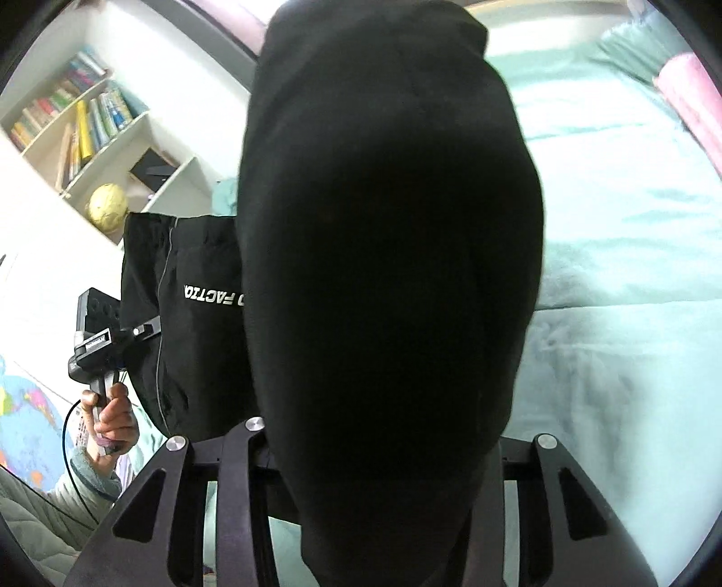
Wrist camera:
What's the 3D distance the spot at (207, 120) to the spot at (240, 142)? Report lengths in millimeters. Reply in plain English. The distance is about 179 mm.
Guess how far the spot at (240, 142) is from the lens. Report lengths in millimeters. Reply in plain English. About 874 mm.
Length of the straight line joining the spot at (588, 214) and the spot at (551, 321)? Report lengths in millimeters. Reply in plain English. About 142 mm.
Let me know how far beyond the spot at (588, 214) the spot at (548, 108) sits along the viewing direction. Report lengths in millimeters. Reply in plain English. Approximately 85 mm.
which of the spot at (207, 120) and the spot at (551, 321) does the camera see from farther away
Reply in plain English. The spot at (207, 120) sits farther back.
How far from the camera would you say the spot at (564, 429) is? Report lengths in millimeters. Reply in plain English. About 154 mm from the camera.
